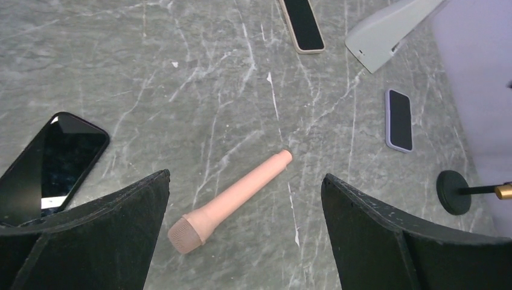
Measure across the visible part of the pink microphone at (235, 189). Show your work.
True size ~ 20.4 cm
Endpoints: (175, 246), (272, 155)
Apparent size = sqrt((272 - 175)**2 + (246 - 155)**2) = 133 px
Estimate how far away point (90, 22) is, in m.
0.401
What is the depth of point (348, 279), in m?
0.106
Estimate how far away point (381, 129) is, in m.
0.598
